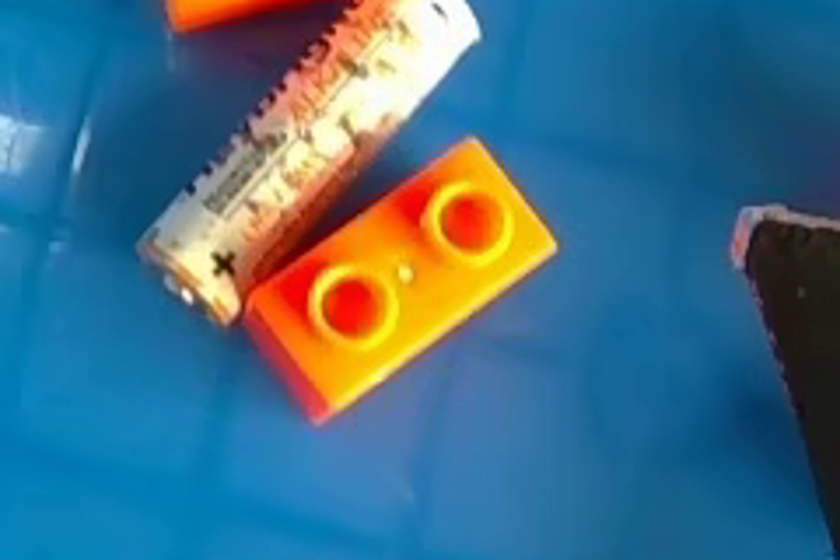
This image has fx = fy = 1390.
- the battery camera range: 0.149 m.
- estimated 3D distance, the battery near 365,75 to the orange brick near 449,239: 0.020 m.
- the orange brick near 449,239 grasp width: 0.015 m.
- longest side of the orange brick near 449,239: 0.030 m.
